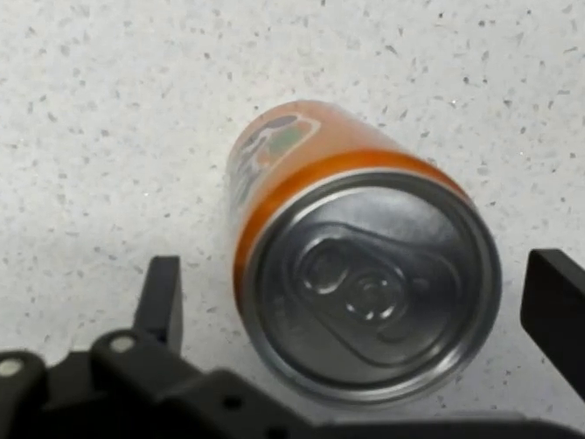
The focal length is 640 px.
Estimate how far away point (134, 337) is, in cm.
11.5
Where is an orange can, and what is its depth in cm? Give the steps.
Position in the image: (365, 264)
Opposite edges: (233, 258), (494, 241)
Size in the image = √((494 − 233)² + (258 − 241)²) = 262 px
True size ≈ 5.3 cm
Distance = focal length × true size / size in the image = 640 × 5.3 / 262 = 12.9 cm
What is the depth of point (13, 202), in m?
0.231
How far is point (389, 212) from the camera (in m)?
0.128
